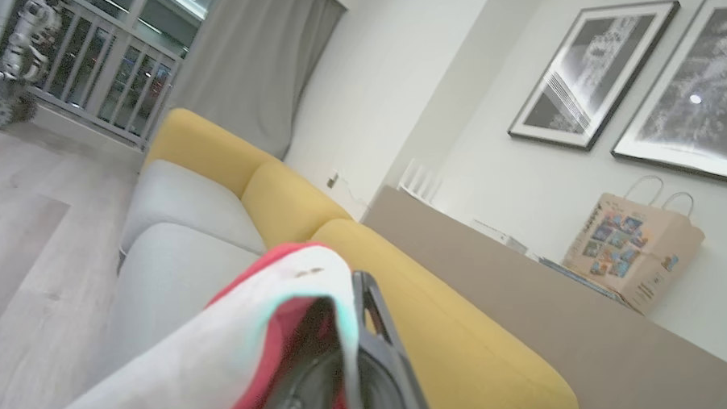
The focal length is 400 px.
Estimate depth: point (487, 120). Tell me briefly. Depth: 221 centimetres.
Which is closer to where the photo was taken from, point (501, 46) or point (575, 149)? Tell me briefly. I'd say point (575, 149).
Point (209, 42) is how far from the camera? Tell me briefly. The camera is 326 centimetres from point (209, 42).
